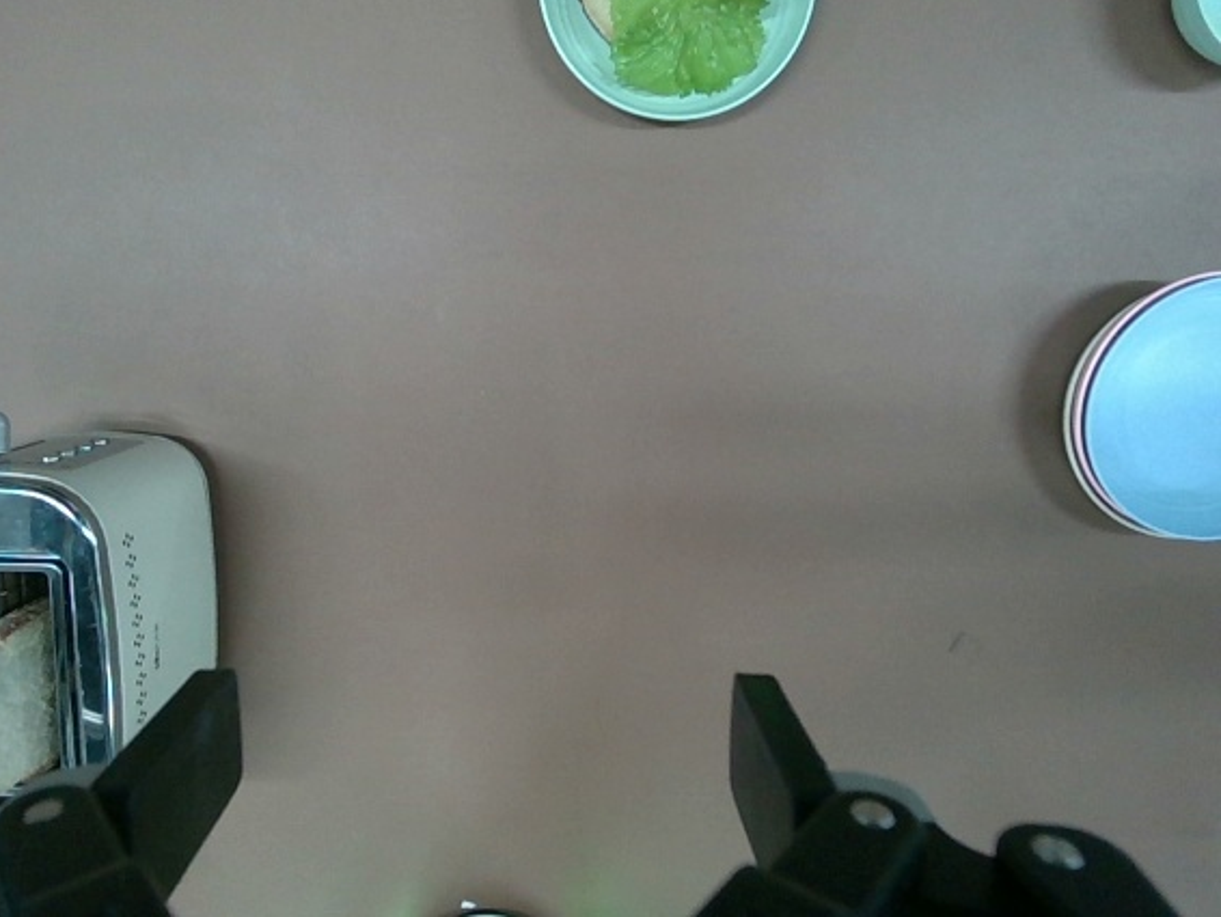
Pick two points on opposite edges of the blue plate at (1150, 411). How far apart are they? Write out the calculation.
True span ≈ 17.4 cm
Opposite edges: (1151, 303), (1151, 531)
Apparent span = 531 - 303 = 228 px
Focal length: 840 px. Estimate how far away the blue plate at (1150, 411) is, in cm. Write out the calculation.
Depth = focal length · true span / apparent span = 840 · 17.4 / 228 = 64.1 cm
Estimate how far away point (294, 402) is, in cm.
65.5
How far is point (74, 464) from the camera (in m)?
0.532
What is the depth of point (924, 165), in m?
0.632
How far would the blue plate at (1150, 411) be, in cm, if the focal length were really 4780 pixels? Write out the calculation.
Depth = focal length · true span / apparent span = 4780 · 17.4 / 228 = 364.8 cm
